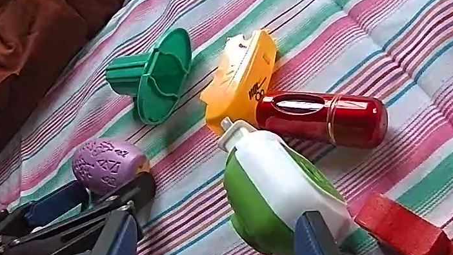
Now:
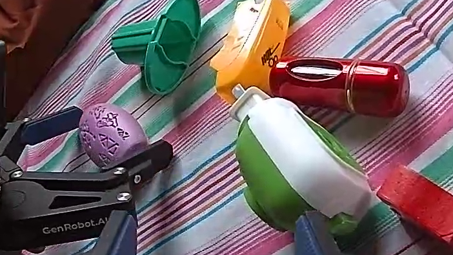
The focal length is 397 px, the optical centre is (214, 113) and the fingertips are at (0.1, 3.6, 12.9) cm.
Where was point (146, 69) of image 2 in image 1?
[138, 100]
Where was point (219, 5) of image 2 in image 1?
[209, 39]
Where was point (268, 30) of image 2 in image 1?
[256, 65]
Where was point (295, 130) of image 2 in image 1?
[279, 161]
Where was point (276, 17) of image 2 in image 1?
[263, 53]
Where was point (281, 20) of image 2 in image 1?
[268, 56]
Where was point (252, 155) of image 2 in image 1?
[239, 183]
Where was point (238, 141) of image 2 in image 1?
[226, 171]
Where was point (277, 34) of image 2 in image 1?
[263, 69]
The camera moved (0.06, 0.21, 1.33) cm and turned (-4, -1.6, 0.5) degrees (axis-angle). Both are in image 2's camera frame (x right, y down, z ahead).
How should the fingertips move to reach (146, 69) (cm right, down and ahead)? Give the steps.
Match in image 1: (138, 100)
Lens distortion: small
Without the rotation = (138, 100) rotated by (4, 1.6, -0.5) degrees = (149, 73)
Parallax in y = 73 − 69 = 4 px, too small to triangulate
Depth by eye ≈ 26.2 cm
Right of the camera = (x − centre x) × depth ÷ focal length = (146 − 214) × 26.2 ÷ 397 = -4.5 cm
Down from the camera = (y − centre y) × depth ÷ focal length = (69 − 113) × 26.2 ÷ 397 = -2.9 cm
Offset = (right, down, depth) − fingertips = (-4.5, -2.9, 26.2) − (0.1, 3.6, 12.9) = (-4.6, -6.5, 13.3) cm
If I closed now, would that point be between the fingertips? no
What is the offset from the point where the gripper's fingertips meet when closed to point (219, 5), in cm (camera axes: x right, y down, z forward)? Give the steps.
Match in image 1: (209, 39)
Lens distortion: small
Without the rotation = (209, 39) rotated by (4, 1.6, -0.5) degrees = (219, 10)
Parallax in y = 10 − 5 = 5 px, too small to triangulate
Depth by eye ≈ 29.3 cm
Right of the camera ≈ 0.4 cm
Down from the camera ≈ -8.2 cm
Offset = (right, down, depth) − fingertips = (0.4, -8.2, 29.3) − (0.1, 3.6, 12.9) = (0.3, -11.8, 16.4) cm
If I closed now, would that point be between the fingertips? no
